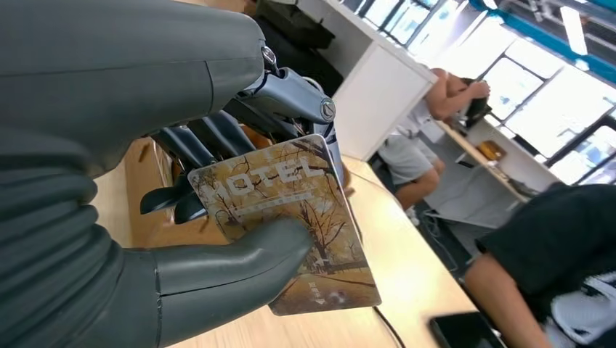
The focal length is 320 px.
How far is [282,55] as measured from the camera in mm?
735

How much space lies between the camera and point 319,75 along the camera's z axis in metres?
0.771
